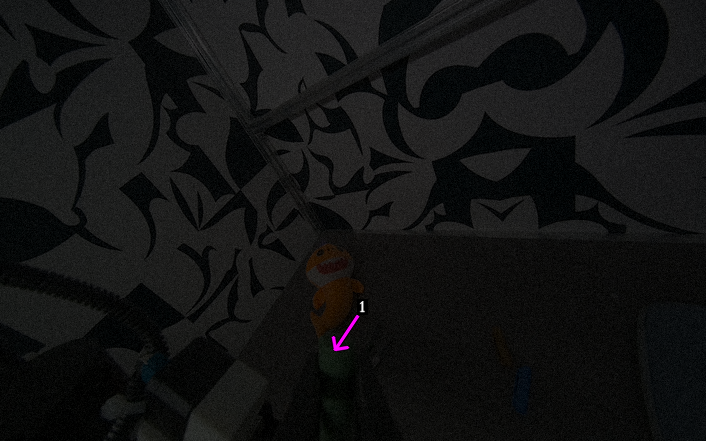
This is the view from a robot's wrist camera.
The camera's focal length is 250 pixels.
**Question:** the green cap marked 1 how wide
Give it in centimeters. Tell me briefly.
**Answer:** Just about 1.2 cm.

